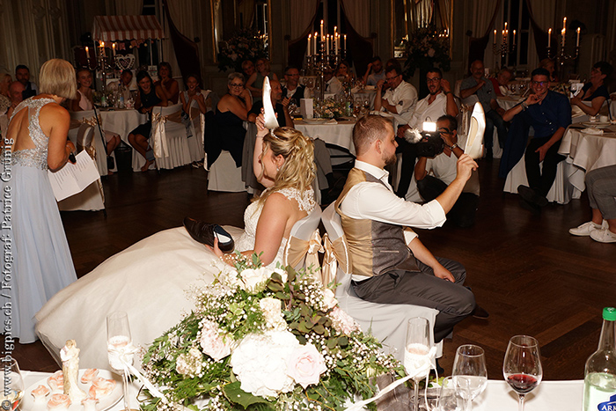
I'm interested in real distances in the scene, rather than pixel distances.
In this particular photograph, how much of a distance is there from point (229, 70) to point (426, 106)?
24.9 ft

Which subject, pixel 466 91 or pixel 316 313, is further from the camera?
pixel 466 91

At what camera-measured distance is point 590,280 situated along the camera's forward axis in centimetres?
410

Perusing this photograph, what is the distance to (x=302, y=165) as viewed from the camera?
2820 mm

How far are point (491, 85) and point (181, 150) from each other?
4.38 meters

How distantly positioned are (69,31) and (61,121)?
9.65m

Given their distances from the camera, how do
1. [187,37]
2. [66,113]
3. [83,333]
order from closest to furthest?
[83,333] < [66,113] < [187,37]

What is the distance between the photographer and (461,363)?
1.31 metres

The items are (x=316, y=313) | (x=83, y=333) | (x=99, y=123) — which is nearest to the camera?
(x=316, y=313)

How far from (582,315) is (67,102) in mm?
6267

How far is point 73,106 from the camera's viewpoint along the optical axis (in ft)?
23.7

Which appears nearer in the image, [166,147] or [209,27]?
[166,147]

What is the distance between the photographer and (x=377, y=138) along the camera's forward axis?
8.89 ft

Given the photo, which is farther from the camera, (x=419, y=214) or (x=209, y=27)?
(x=209, y=27)

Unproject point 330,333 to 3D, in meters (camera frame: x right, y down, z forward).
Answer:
(0.05, 0.26, 1.25)

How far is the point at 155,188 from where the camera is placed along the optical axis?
23.8 feet

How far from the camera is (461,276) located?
3.06 m

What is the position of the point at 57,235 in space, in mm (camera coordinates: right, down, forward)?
(-1434, 171, 3508)

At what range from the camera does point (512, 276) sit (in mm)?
4199

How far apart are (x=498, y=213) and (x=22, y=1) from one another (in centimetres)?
834

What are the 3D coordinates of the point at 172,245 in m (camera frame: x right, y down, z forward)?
(-0.60, 0.18, 2.71)

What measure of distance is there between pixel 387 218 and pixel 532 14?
13.9 meters

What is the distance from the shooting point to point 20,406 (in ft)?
4.72
